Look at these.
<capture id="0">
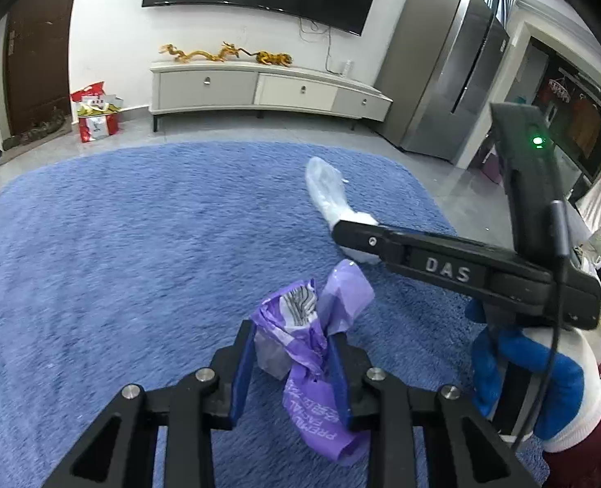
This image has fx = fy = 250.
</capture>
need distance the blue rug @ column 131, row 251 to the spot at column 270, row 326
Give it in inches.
Around 4.7 inches.

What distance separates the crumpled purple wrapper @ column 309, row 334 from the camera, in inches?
Around 4.2 inches.

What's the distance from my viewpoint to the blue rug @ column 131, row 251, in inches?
Around 6.0 inches.

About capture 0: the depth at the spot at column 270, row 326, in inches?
Around 4.4 inches.

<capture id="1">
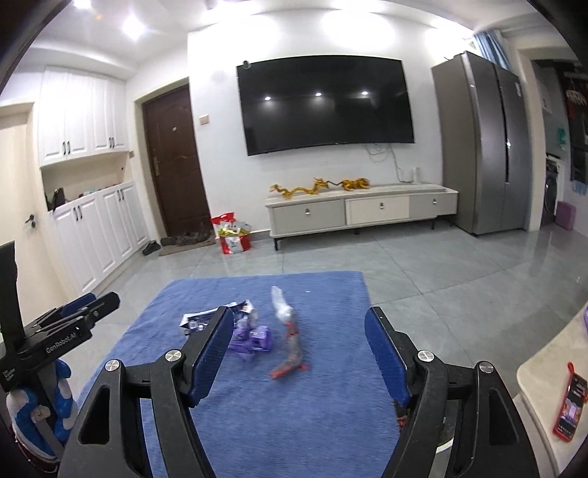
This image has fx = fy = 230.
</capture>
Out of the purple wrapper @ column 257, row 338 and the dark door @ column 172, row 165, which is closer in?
The purple wrapper.

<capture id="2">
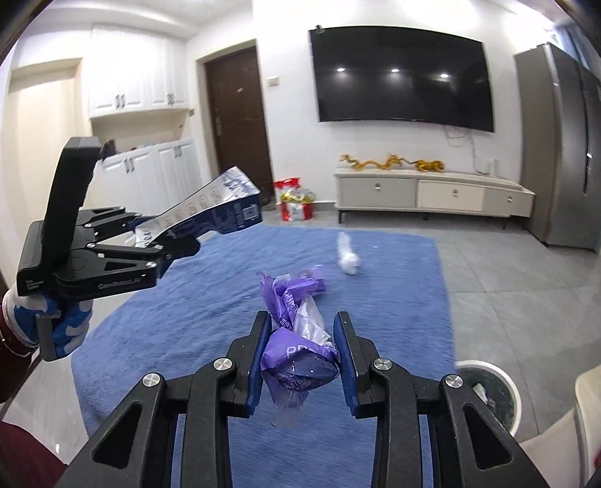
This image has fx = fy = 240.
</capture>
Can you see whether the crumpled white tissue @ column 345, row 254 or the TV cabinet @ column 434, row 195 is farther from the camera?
The TV cabinet.

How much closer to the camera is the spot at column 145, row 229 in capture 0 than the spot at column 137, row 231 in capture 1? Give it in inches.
84.0 inches.

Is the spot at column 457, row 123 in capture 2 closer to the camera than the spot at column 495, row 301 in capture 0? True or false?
False.

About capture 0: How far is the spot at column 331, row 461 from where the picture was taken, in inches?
Around 3.8 inches.

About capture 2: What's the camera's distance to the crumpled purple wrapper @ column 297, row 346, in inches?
Around 3.5 inches.

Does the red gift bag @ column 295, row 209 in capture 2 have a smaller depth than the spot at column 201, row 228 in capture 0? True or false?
False.

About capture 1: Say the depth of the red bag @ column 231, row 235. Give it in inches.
Around 76.8 inches.

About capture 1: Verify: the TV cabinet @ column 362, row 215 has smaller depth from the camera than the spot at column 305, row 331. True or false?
False.

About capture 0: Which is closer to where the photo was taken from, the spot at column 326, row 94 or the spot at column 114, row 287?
The spot at column 114, row 287.

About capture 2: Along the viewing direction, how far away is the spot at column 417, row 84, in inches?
Around 57.0 inches.

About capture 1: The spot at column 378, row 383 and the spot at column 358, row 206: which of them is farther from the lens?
The spot at column 358, row 206.

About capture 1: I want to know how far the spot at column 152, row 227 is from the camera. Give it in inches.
Around 99.3 inches.

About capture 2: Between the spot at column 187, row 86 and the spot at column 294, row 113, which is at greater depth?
The spot at column 187, row 86.

